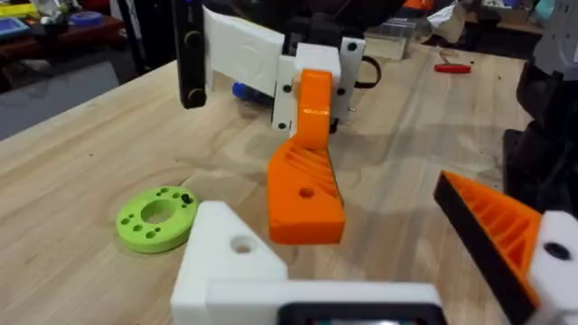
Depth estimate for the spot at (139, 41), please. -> Approximately 101.8 in.
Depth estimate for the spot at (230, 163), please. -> Approximately 18.6 in.
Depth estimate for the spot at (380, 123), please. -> Approximately 22.1 in.
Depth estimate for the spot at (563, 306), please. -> Approximately 3.7 in.
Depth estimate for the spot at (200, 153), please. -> Approximately 19.3 in.
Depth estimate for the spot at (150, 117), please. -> Approximately 22.7 in.
